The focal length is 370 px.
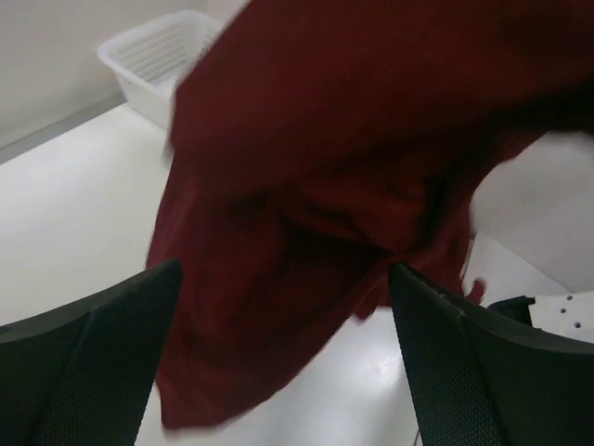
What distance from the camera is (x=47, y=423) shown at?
0.241 ft

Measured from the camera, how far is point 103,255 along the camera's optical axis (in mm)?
492

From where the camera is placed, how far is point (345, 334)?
1.769 feet

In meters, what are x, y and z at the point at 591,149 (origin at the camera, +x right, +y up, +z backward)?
(0.472, 0.124, -0.578)

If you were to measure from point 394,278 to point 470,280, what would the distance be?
611mm

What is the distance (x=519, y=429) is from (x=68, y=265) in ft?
1.730

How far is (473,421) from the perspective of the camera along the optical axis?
0.080 meters

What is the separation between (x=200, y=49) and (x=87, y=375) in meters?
0.792

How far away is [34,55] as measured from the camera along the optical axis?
484 mm

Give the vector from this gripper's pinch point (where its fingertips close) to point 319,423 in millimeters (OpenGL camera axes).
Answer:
(35, -232, -309)

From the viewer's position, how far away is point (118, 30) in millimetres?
577

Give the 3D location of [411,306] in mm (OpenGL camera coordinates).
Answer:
(39, -27, -123)

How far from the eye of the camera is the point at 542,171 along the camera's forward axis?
636 mm

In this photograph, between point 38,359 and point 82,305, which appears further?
point 82,305

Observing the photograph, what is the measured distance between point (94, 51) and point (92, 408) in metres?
0.631

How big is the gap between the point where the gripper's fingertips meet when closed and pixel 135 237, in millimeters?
436

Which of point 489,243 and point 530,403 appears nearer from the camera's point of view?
point 530,403

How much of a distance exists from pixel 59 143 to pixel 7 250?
199 mm

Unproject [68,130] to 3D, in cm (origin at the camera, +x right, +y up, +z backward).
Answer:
(-37.5, 15.7, -59.1)

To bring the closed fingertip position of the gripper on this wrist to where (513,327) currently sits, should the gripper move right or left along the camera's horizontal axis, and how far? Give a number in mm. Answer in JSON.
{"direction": "right", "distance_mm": 56}

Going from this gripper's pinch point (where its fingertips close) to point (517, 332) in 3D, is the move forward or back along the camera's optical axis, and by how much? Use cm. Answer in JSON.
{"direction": "back", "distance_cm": 7.0}

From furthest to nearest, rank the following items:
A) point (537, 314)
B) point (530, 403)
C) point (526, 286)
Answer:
point (526, 286), point (537, 314), point (530, 403)

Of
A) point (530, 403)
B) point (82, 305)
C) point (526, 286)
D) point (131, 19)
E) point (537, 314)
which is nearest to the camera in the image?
point (530, 403)

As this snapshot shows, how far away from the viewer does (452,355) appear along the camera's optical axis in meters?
0.091

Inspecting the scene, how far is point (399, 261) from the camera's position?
0.155m

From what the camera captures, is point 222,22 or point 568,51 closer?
point 568,51

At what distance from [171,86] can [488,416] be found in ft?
2.501
